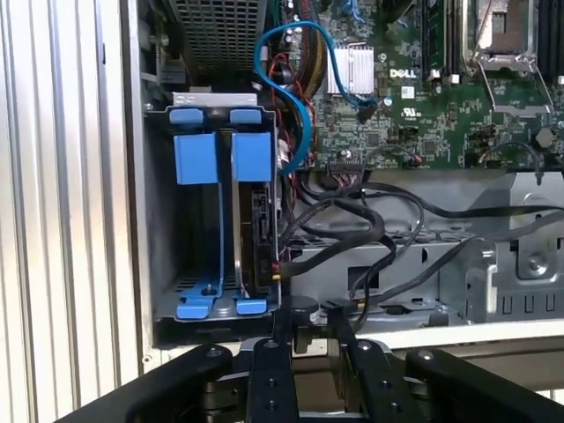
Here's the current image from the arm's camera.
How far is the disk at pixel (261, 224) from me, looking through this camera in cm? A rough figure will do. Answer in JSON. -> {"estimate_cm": 20}
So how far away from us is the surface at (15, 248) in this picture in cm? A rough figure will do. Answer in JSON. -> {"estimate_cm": 32}
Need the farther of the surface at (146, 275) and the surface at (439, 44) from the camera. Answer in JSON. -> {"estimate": "surface at (439, 44)"}
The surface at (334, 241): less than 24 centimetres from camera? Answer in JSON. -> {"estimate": false}
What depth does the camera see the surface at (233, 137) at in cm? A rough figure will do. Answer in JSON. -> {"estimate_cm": 19}
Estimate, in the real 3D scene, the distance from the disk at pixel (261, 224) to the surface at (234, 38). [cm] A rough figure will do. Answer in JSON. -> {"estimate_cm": 13}
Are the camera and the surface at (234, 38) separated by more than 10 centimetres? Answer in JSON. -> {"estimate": true}
